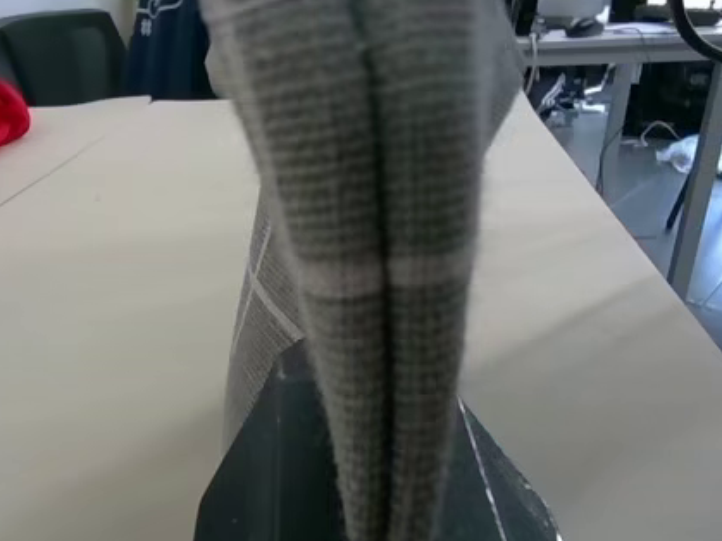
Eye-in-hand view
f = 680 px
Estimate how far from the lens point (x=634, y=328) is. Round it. 25 cm.
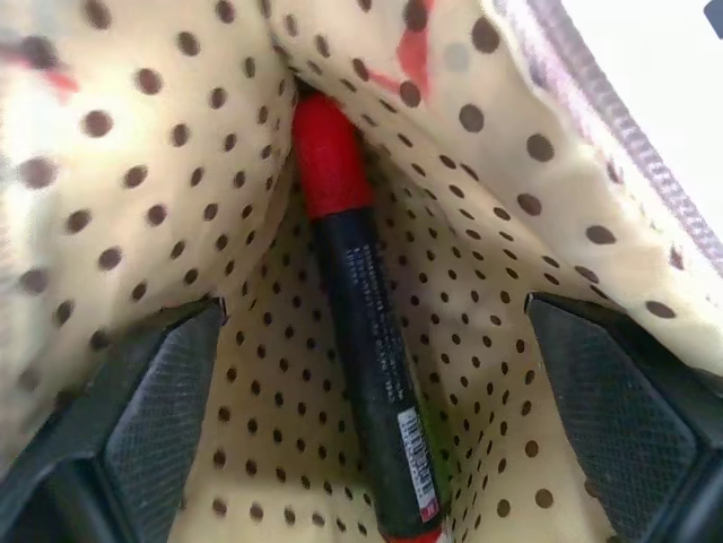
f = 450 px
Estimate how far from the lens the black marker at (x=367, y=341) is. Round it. 12 cm.
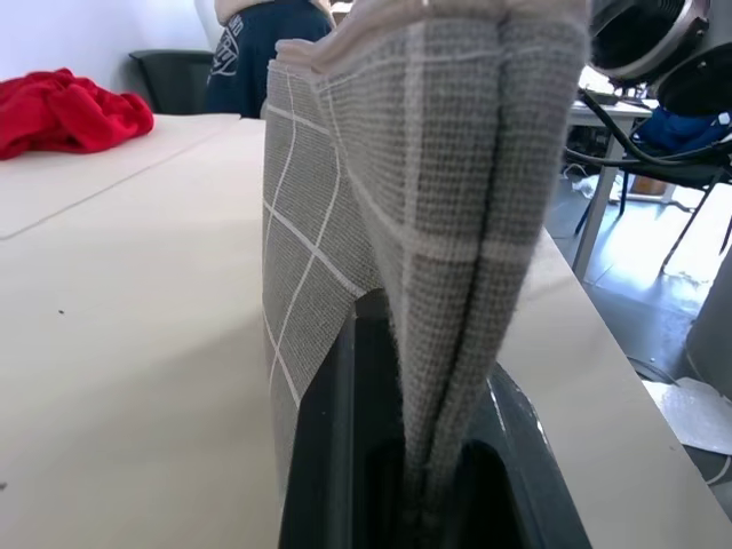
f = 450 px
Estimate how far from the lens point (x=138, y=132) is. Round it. 56 cm.
